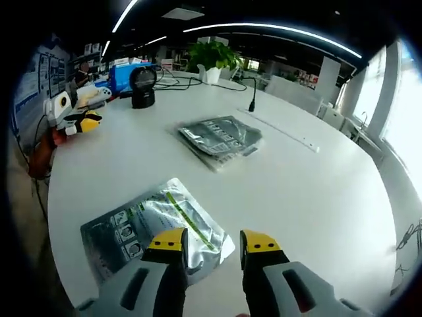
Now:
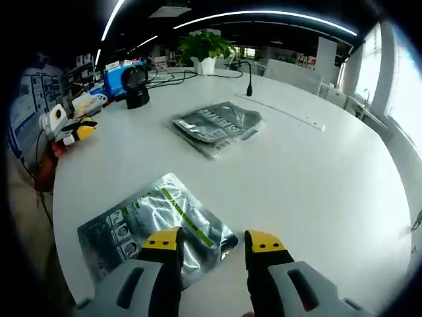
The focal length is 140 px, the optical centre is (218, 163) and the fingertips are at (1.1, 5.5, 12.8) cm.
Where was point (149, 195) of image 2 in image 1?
[153, 199]
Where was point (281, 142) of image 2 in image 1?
[278, 161]
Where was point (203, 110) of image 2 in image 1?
[208, 122]
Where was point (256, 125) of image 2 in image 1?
[256, 143]
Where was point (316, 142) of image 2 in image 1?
[311, 163]
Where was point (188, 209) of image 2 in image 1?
[191, 213]
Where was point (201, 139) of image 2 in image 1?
[205, 150]
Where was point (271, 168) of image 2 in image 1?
[268, 184]
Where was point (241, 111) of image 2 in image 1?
[243, 127]
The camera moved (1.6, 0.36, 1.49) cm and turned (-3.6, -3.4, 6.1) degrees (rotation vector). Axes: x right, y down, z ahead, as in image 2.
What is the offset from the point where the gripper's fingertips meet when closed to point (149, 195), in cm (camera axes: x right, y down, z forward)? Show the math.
In image 1: (153, 199)
Lens distortion: too large to triangulate
Depth: about 14.3 cm
Right of the camera: about -8.0 cm
Down from the camera: about 3.7 cm
From the fingertips = (right, down, depth) - fingertips = (-8.0, 3.7, 14.3) - (1.1, 5.5, 12.8) = (-9.1, -1.8, 1.5) cm
Between the fingers? no
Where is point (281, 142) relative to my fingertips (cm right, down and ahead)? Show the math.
In image 1: (278, 161)
Lens distortion: small
With the camera's turn undone = (278, 161) rotated by (3.6, 3.4, -6.1) degrees = (287, 145)
Parallax in x = 287 - 281 = 6 px, too small to triangulate
Depth: about 22.6 cm
Right of the camera: about 10.9 cm
Down from the camera: about -3.5 cm
From the fingertips = (right, down, depth) - fingertips = (10.9, -3.5, 22.6) - (1.1, 5.5, 12.8) = (9.8, -9.0, 9.8) cm
Between the fingers? no
